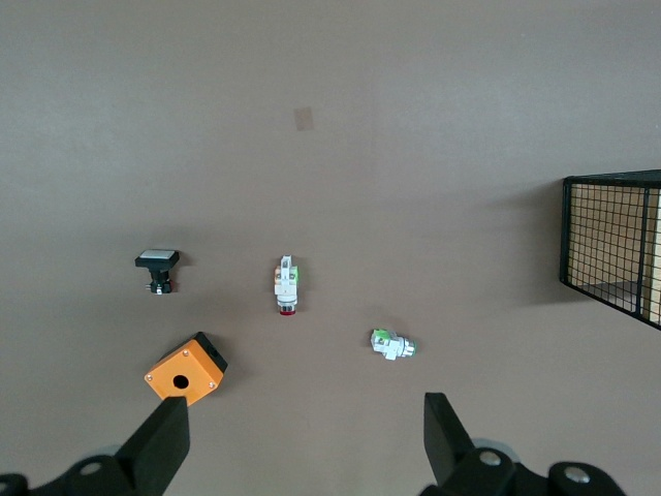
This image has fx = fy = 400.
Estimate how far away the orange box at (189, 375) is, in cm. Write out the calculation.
True size ≈ 7.5 cm
Opposite edges: (171, 352), (204, 395)
Size in the image = √((204 − 171)² + (395 − 352)²) = 54 px
Depth = focal length × true size / size in the image = 400 × 7.5 / 54 = 55.6 cm
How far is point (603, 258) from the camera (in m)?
0.514
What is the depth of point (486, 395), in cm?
63.5
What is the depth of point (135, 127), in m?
0.538
